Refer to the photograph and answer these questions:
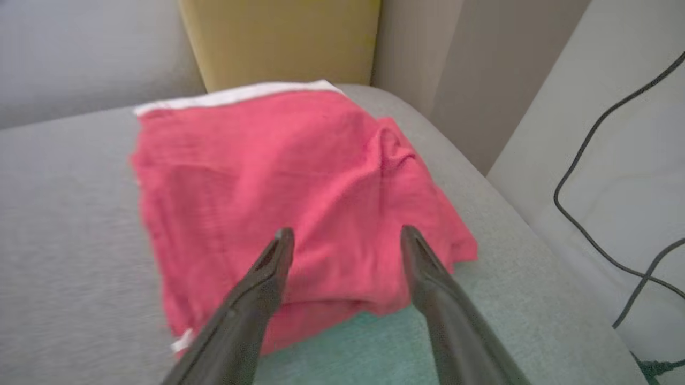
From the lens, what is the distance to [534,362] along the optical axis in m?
0.172

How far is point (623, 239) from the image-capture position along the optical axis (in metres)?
0.441

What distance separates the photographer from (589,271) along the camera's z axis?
1.656 ft

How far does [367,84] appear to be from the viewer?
0.519 metres

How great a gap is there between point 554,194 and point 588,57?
241 millimetres

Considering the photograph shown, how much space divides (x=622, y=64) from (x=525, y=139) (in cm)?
19.2

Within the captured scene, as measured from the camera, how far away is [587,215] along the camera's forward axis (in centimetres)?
48.2

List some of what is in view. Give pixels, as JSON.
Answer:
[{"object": "garment", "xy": [288, 187]}]

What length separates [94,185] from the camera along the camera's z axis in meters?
0.224

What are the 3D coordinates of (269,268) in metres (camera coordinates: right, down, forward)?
(-0.023, 0.018, 0.084)

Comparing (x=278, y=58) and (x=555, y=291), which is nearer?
(x=555, y=291)

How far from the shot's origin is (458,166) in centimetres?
30.7

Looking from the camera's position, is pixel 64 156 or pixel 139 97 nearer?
pixel 64 156

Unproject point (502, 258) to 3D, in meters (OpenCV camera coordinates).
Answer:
(0.138, 0.039, 0.225)

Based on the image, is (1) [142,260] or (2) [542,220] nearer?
(1) [142,260]

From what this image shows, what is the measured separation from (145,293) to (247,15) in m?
0.385

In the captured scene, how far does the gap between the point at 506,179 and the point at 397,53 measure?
0.386m

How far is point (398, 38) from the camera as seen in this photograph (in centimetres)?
43.1
